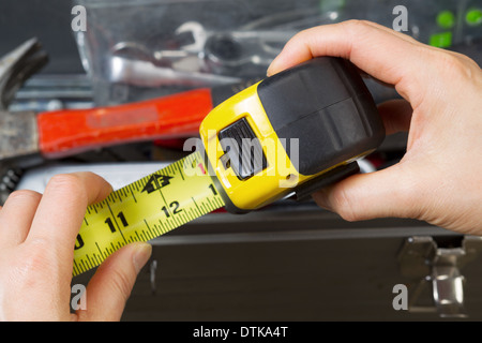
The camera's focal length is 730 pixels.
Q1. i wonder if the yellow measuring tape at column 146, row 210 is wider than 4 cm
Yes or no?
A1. no

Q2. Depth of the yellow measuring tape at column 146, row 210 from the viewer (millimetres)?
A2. Close to 312 mm.

